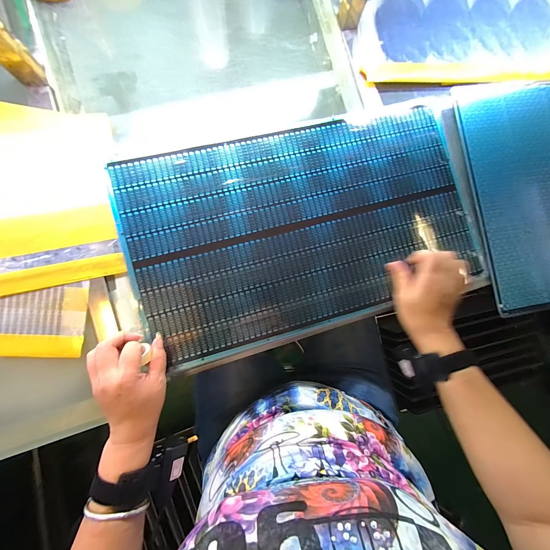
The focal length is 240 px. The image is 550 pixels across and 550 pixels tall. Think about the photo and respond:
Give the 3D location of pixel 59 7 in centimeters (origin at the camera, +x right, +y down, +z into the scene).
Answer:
(-32.6, -40.4, 35.8)

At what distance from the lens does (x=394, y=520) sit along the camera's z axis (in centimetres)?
16.2

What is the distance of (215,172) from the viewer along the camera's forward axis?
36.6 centimetres

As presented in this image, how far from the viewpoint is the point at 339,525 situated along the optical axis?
0.524 feet

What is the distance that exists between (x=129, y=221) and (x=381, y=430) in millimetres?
460

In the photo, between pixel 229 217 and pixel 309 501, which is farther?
pixel 229 217

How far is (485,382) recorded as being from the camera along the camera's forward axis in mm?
301

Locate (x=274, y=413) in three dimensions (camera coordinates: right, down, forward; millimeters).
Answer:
(0, 219, 376)

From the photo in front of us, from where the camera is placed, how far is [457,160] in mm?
415

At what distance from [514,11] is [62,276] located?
34.61 inches

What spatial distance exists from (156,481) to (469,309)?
0.93 m

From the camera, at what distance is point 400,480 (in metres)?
0.27

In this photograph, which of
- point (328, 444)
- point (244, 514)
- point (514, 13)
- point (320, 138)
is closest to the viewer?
point (244, 514)

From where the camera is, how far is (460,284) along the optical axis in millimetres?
347

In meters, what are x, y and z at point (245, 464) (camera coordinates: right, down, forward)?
(-0.036, 0.230, 0.289)

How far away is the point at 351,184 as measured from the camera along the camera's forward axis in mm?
390

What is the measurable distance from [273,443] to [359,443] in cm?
10.7

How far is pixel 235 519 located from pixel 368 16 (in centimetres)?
68.5

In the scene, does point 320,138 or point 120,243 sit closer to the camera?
point 120,243

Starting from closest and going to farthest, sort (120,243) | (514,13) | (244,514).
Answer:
(244,514) < (120,243) < (514,13)

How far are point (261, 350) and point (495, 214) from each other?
1.509 ft

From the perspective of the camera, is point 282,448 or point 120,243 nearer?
point 282,448

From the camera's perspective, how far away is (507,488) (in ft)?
0.85
